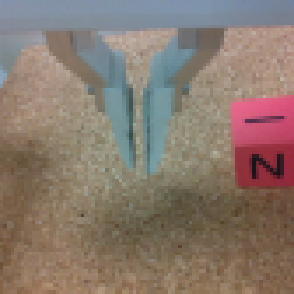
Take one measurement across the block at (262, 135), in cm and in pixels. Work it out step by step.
Real span ~ 4.6 cm
Endpoints: (262, 99), (262, 183)
Span in pixels = 183 - 99 = 84 px
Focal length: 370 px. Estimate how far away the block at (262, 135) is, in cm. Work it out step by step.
Distance from the camera = focal length * real span / span in pixels = 370 * 4.6 / 84 = 20.3 cm
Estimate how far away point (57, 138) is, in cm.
27.5
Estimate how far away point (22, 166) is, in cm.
26.3
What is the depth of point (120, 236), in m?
0.207
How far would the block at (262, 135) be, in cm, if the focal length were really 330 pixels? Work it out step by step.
Distance from the camera = focal length * real span / span in pixels = 330 * 4.6 / 84 = 18.1 cm
